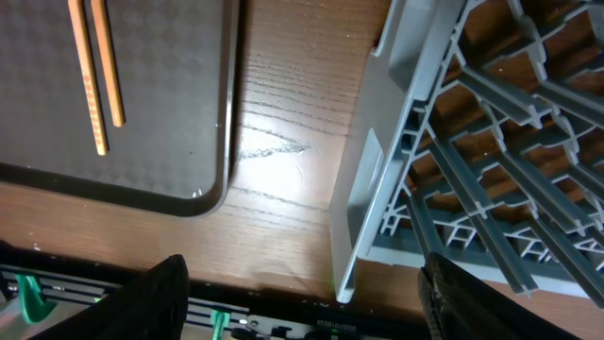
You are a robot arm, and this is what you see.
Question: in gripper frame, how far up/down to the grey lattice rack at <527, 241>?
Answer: Go 95 mm down.

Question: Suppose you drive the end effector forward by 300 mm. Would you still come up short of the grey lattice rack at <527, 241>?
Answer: No.

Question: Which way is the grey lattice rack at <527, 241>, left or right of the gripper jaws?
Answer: Right, that's it.

